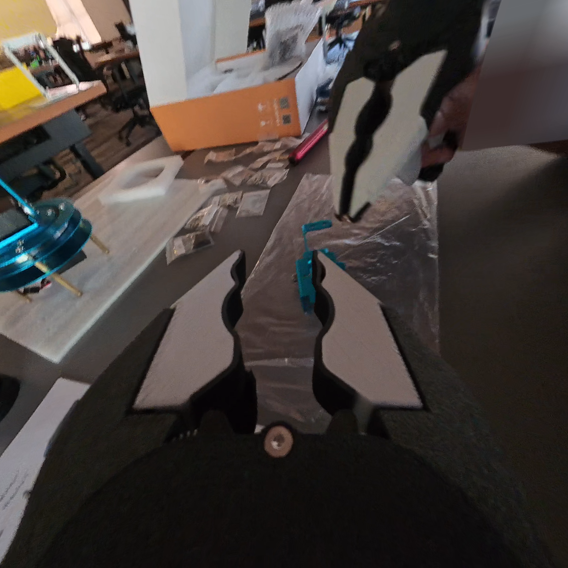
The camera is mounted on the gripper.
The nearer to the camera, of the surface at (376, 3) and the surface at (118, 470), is the surface at (118, 470).
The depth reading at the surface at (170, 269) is 301 mm.
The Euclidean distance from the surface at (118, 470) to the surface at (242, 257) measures 93 mm.
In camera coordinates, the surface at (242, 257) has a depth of 128 mm.
